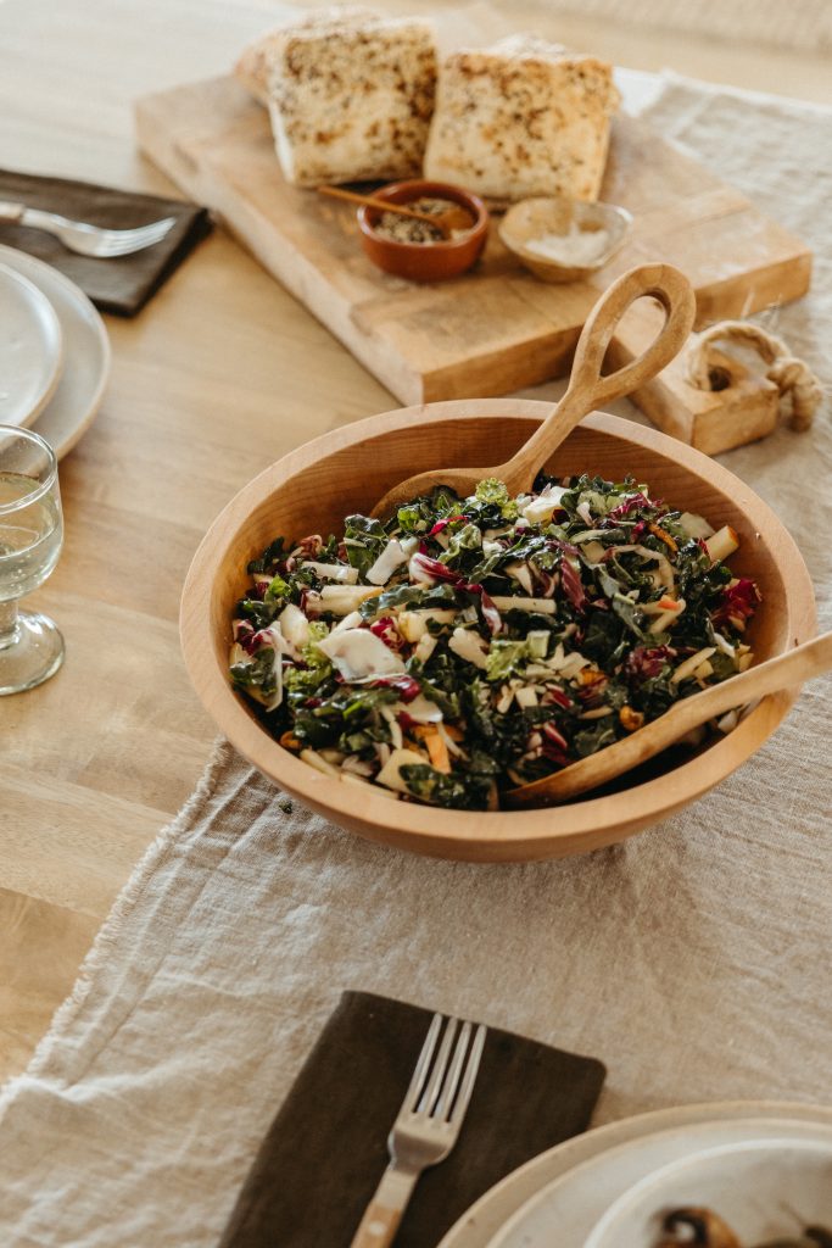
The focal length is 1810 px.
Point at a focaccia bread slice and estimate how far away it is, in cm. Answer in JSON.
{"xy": [521, 120], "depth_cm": 127.1}
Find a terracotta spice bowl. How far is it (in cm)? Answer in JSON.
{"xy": [424, 252], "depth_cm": 122.1}
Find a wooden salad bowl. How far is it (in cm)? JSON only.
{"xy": [485, 438], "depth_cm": 103.4}
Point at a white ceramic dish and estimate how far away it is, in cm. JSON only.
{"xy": [567, 232], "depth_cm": 126.5}
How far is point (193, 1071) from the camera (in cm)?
87.5
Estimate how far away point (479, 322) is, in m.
1.213
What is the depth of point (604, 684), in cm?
91.9
